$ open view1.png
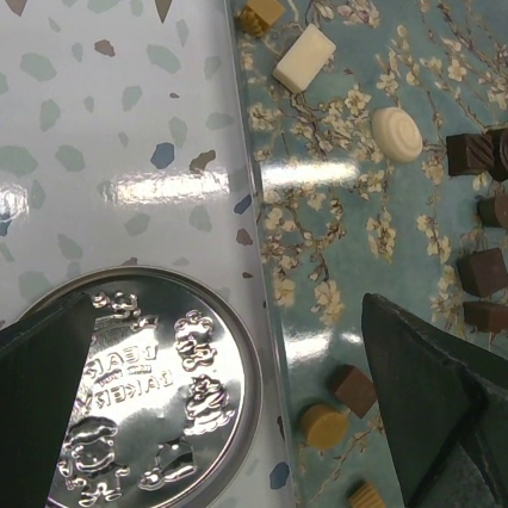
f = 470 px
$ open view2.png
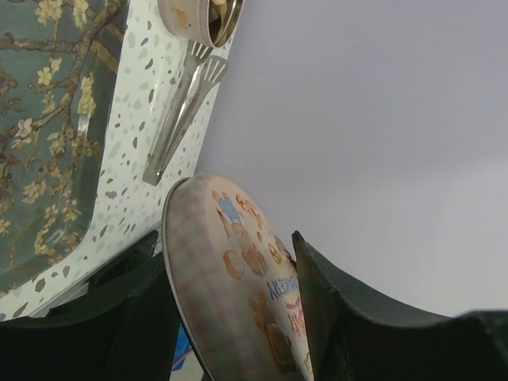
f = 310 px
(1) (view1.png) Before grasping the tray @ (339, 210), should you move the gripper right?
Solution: Yes.
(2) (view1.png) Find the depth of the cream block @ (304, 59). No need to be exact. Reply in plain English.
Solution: Looks like 26 centimeters.
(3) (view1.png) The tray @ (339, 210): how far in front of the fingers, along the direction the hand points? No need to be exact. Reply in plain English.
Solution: Something like 11 centimeters.
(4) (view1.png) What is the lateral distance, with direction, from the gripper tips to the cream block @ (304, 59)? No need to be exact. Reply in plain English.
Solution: Approximately 4 centimeters to the right.
